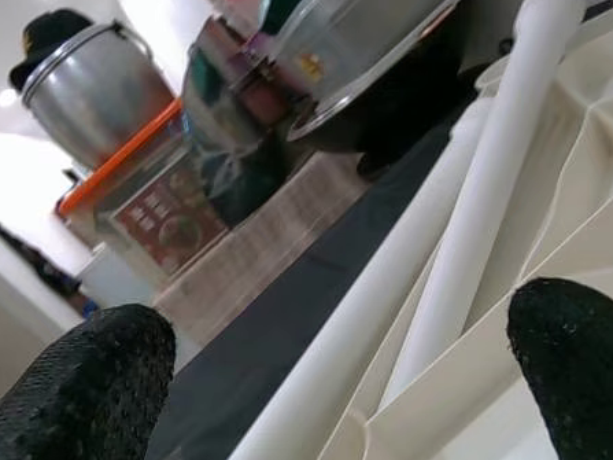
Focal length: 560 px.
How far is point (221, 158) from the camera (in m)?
1.058
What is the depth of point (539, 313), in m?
0.091
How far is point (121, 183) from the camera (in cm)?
106.4
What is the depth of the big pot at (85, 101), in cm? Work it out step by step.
Actual size ≈ 26.5 cm
Opposite edges: (48, 134), (147, 47)
Apparent size = √((147 - 48)² + (134 - 47)²) = 132 px
Distance = focal length · actual size / apparent size = 560 · 26.5 / 132 = 112.4 cm
